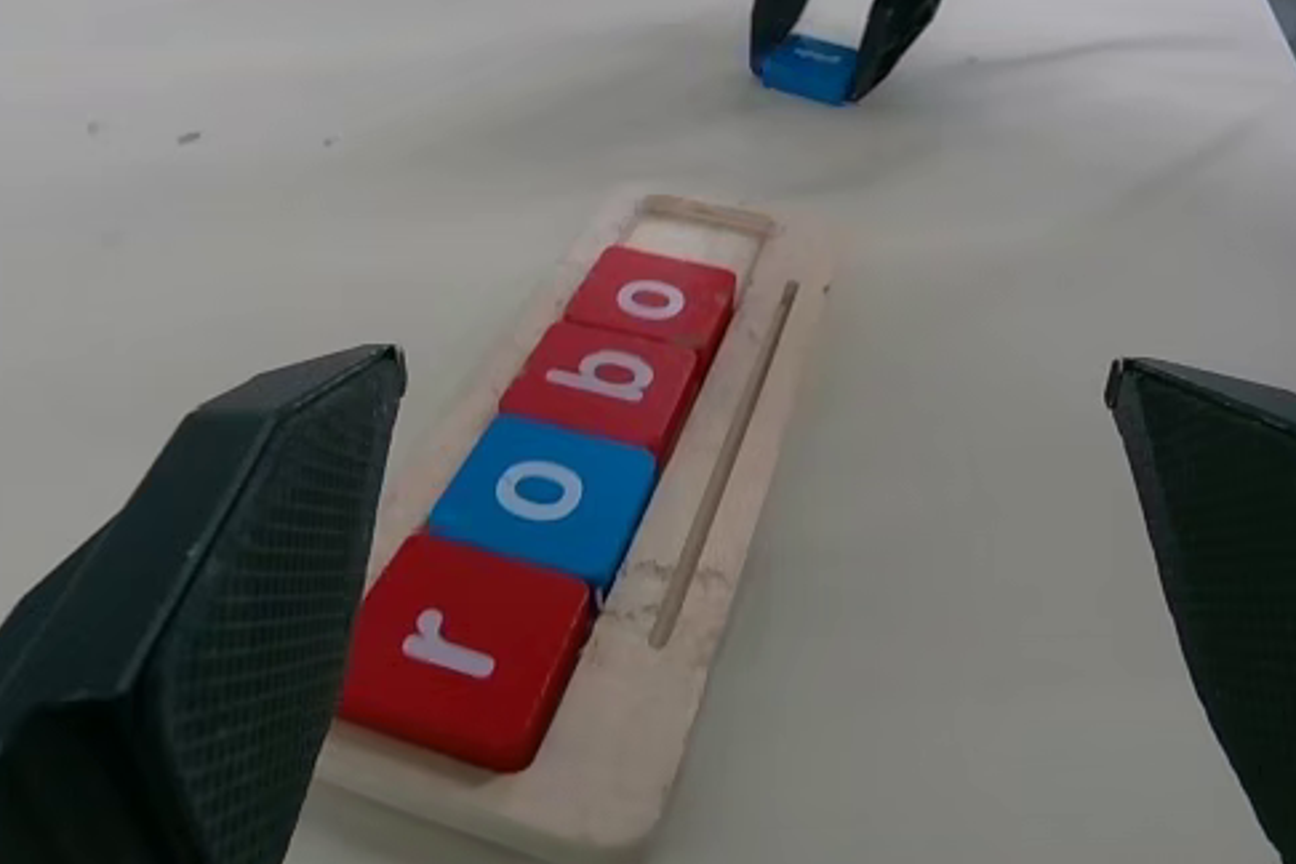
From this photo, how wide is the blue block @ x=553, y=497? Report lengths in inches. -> 1.3 in
